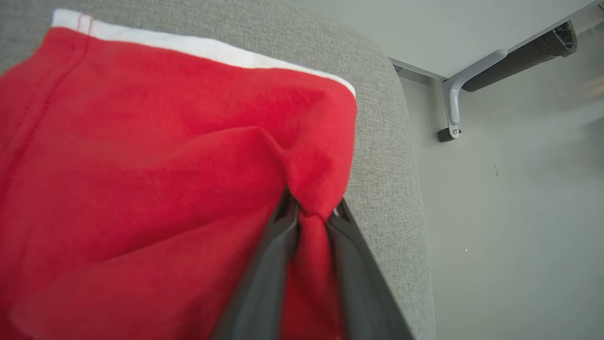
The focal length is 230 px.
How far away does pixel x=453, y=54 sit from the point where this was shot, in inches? Roughly 24.2 in.
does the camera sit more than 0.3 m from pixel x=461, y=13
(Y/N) Y.
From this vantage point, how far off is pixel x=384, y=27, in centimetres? Roughly 53.9 cm.
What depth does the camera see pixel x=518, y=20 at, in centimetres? Roughly 49.3 cm.
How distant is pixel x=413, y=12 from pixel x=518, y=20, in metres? Roughly 0.242 m.
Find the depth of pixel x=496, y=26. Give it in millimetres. Roughly 515 mm.
